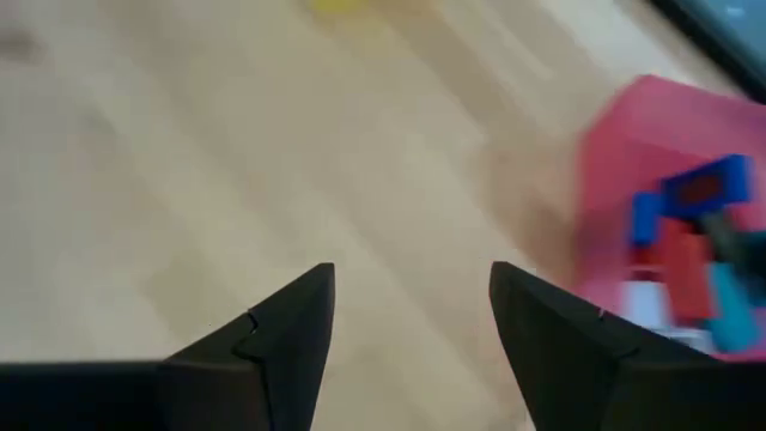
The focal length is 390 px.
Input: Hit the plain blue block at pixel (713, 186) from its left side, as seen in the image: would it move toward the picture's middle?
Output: no
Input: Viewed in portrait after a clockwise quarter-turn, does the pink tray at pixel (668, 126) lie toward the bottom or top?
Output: bottom
